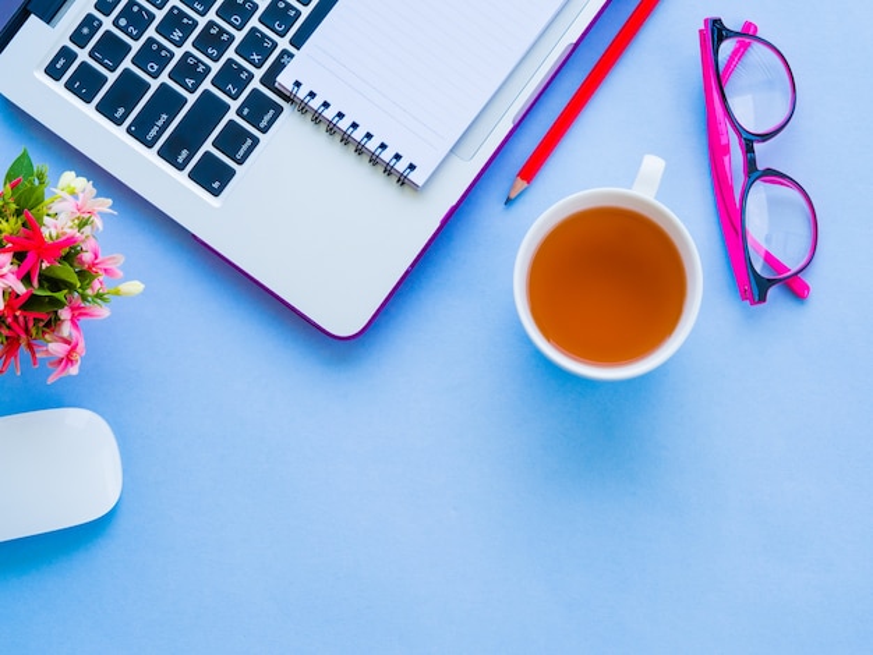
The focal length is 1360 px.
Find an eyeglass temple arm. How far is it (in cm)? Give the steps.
Position in the image: (732, 211)
Endpoints: (702, 35), (749, 294)
Apparent size = √((749 - 702)² + (294 - 35)²) = 263 px
Real size ≈ 12.7 cm
Depth = focal length × real size / apparent size = 1360 × 12.7 / 263 = 65.7 cm
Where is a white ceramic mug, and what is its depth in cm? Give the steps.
Position in the image: (625, 202)
Endpoints: (586, 375), (647, 155)
Apparent size = √((647 - 586)² + (375 - 155)²) = 228 px
Real size ≈ 10.2 cm
Depth = focal length × real size / apparent size = 1360 × 10.2 / 228 = 60.8 cm
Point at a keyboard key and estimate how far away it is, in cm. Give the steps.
Position in the image: (193, 130)
Endpoints: (168, 162), (218, 96)
Apparent size = √((218 - 168)² + (162 - 96)²) = 83 px
Real size ≈ 3.8 cm
Depth = focal length × real size / apparent size = 1360 × 3.8 / 83 = 62.3 cm
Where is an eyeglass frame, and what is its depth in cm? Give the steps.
Position in the image: (752, 172)
Endpoints: (718, 18), (766, 297)
Apparent size = √((766 - 718)² + (297 - 18)²) = 283 px
Real size ≈ 13.7 cm
Depth = focal length × real size / apparent size = 1360 × 13.7 / 283 = 65.8 cm
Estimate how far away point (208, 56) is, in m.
0.626
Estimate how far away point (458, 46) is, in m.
0.627
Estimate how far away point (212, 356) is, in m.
0.669
